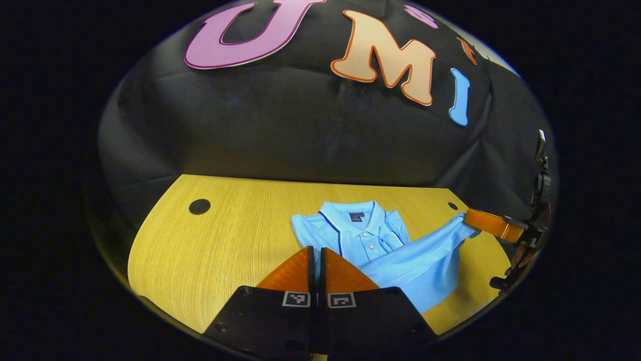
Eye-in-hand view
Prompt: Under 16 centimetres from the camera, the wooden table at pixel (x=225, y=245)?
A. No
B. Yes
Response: A

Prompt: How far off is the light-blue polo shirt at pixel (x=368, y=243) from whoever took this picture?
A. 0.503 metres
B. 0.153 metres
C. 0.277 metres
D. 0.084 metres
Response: C

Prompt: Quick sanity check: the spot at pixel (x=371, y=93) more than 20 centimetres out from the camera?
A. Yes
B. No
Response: A

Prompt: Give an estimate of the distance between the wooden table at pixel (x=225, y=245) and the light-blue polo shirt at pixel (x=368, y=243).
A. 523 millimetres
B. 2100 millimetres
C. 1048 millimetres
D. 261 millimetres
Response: D

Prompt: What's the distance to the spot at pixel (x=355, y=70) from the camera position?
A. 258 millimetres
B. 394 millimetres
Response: A

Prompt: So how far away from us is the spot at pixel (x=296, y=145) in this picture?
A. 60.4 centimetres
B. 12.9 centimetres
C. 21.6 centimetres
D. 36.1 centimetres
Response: D

